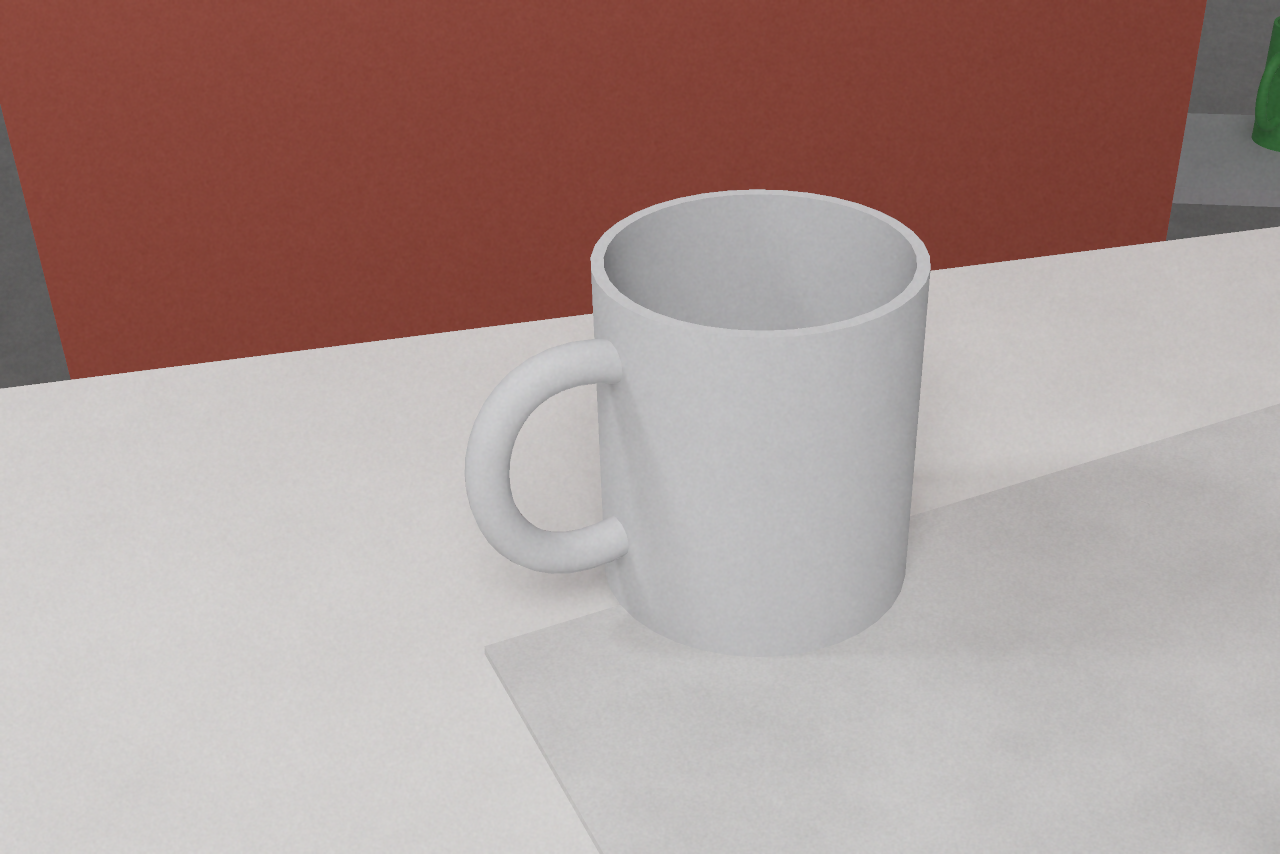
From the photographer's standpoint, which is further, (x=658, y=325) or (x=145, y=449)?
(x=145, y=449)

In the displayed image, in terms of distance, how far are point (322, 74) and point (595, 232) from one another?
0.150 m

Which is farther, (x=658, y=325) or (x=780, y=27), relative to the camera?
(x=780, y=27)

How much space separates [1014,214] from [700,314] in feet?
1.459

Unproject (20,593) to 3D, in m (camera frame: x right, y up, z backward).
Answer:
(-0.160, -0.043, -0.394)

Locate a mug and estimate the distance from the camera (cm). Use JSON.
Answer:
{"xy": [735, 423], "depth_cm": 32.9}

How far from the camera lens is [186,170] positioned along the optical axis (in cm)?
68.6

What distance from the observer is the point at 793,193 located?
0.380 m

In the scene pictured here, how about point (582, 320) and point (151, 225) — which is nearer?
point (582, 320)

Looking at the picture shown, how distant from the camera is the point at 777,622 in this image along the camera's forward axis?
35.7 cm

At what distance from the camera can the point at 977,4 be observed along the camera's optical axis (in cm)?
72.9

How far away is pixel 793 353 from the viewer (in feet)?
1.047

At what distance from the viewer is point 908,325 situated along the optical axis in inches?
13.12

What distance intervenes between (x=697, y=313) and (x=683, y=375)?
0.070 meters

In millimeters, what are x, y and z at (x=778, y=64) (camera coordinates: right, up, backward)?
(65, 171, -723)

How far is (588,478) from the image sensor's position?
0.433 m

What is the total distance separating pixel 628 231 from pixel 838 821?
14.5 cm

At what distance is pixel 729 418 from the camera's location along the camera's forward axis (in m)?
0.328
